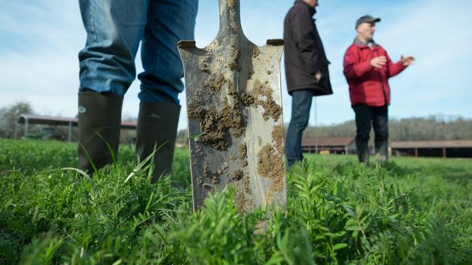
how wide the green rubber boot @ (96, 124) is?
The green rubber boot @ (96, 124) measures 0.6 feet across.
Compute the real length of the person in red jacket @ (371, 87).
The real-world length of the person in red jacket @ (371, 87) comes to approximately 4.7 feet.
checking depth order, the person in red jacket @ (371, 87) or the dark trousers @ (297, 124) nearer the camera?
Of the person in red jacket @ (371, 87) and the dark trousers @ (297, 124), the shallower in depth is the dark trousers.
What's the actual width across the person in red jacket @ (371, 87)?
The person in red jacket @ (371, 87) has a width of 2.1 feet.
I'd like to know the distance between the dark trousers @ (297, 124) and the green rubber boot @ (96, 124).
The direct distance between the dark trousers @ (297, 124) and the green rubber boot @ (96, 124) works out to 5.5 feet.
